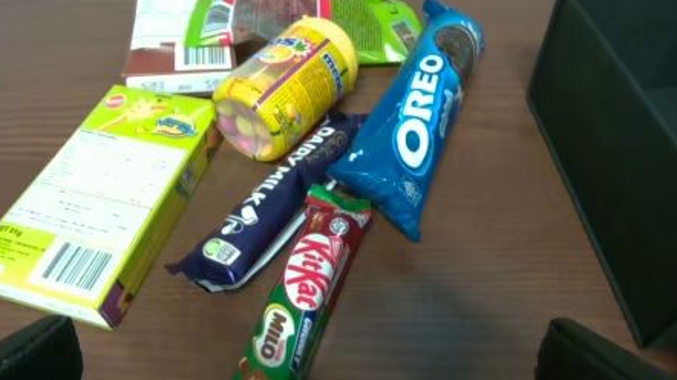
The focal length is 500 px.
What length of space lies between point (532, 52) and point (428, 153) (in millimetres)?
170

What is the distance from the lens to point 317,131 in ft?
0.97

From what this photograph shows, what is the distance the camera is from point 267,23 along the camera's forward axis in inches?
14.08

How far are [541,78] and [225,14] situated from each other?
221 mm

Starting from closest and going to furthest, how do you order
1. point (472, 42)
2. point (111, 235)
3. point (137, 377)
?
point (137, 377) → point (111, 235) → point (472, 42)

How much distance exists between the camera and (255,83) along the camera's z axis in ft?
0.89

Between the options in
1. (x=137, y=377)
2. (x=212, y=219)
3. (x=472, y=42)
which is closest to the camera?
(x=137, y=377)

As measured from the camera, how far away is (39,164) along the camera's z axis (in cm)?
31.0

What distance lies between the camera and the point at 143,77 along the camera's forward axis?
321 millimetres

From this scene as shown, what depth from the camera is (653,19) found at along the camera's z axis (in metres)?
0.30

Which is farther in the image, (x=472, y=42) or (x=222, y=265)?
(x=472, y=42)

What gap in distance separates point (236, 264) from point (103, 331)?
7.4 centimetres

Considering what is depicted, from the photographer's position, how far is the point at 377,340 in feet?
0.77

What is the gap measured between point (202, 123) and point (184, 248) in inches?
3.14

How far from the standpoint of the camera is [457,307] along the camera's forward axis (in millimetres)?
244

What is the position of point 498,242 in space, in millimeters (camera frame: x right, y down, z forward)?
(83, 27, 267)

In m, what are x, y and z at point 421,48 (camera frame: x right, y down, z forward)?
(0.052, -0.089, 0.313)

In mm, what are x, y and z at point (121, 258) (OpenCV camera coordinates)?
(-105, 33, 234)

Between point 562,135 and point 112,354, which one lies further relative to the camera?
point 562,135

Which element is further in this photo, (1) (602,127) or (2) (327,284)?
(1) (602,127)

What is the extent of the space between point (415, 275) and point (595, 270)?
88 millimetres

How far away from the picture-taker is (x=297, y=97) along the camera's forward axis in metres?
0.28

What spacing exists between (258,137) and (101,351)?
0.14 metres
